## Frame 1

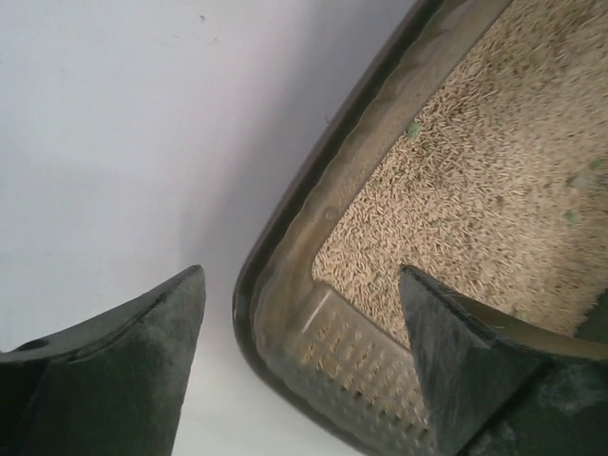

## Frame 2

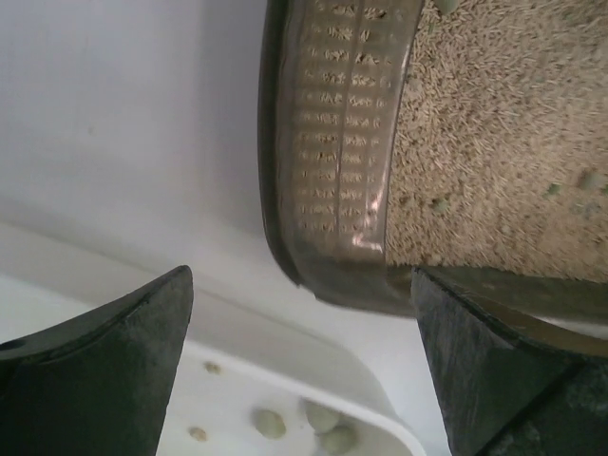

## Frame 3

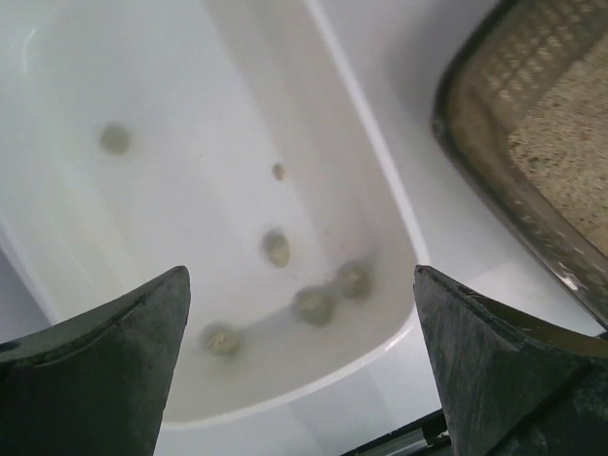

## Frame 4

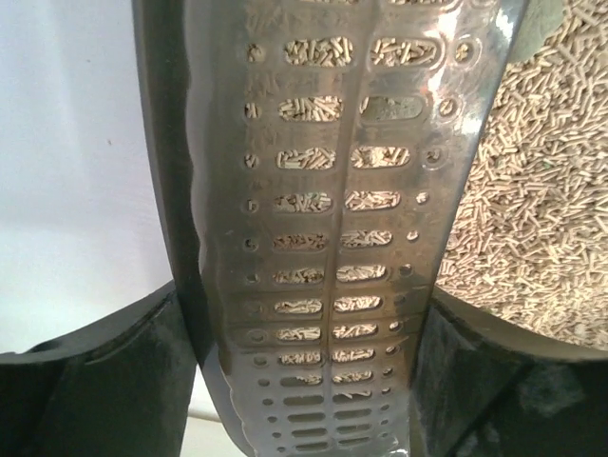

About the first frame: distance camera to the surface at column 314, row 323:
20.5 cm.
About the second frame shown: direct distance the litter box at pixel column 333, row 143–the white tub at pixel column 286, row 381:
14.9 cm.
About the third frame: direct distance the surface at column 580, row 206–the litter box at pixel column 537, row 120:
9.2 cm.
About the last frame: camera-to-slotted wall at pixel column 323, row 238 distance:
8.6 cm.
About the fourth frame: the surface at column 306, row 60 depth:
6.5 cm.
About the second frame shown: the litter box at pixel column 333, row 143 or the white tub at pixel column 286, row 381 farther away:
The white tub.
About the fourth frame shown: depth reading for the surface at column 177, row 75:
6.9 cm.
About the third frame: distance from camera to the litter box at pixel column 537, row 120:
33.8 cm.
